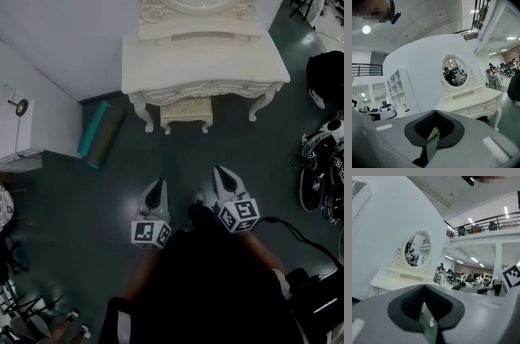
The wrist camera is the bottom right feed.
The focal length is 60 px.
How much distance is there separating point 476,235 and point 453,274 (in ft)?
13.011

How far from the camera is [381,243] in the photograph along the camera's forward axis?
0.638m

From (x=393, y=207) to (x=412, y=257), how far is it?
2.915 ft

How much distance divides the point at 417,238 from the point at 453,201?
456.4cm

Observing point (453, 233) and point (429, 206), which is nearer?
point (429, 206)

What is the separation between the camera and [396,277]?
0.709 m

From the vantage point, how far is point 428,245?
3.630 ft

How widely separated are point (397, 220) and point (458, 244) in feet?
9.682

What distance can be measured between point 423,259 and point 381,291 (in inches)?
31.14

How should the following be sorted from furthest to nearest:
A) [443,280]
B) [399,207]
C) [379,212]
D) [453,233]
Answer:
[453,233] > [443,280] > [399,207] > [379,212]

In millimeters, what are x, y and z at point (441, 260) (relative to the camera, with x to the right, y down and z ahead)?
(369, 2, 4675)

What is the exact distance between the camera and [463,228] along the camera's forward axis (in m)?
3.278

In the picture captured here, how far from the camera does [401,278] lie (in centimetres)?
76.6

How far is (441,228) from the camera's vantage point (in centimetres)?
124.2

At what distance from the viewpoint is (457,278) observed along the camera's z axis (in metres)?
5.451

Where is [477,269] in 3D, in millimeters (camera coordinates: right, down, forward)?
(3774, 865, 5429)

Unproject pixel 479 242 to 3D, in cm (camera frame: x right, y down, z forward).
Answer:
(174.6, -63.5, 233.1)

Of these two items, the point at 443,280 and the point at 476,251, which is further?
the point at 476,251

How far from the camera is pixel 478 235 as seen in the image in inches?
91.28

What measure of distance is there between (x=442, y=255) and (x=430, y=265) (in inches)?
144.15

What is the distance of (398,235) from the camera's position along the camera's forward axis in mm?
759

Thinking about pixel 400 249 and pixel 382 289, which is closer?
pixel 382 289

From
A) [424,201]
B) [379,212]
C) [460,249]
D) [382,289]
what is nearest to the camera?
[382,289]
